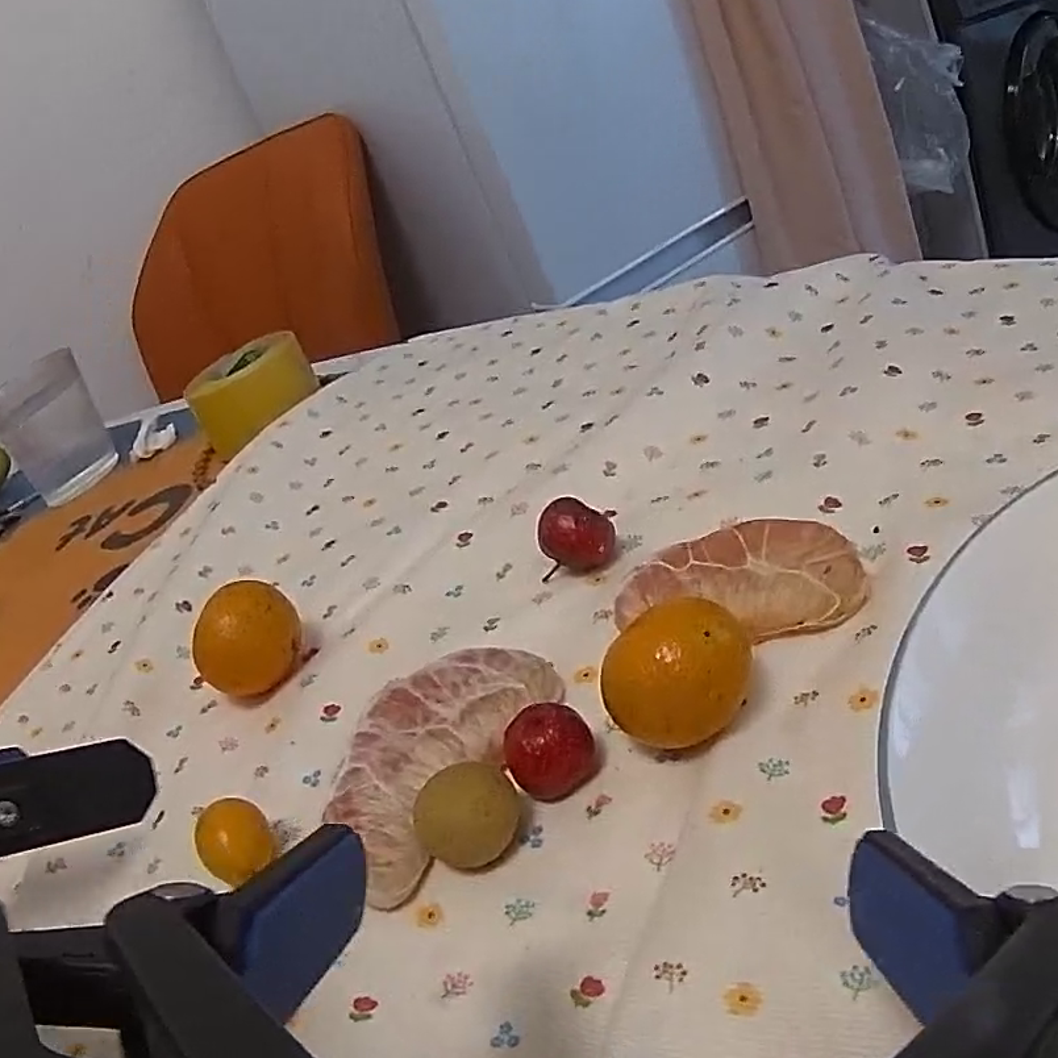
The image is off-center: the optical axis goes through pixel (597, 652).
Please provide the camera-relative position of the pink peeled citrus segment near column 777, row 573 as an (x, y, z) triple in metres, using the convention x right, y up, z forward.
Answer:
(0.048, 0.010, 0.275)
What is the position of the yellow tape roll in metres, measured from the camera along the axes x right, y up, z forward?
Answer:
(-0.201, 0.137, 0.547)
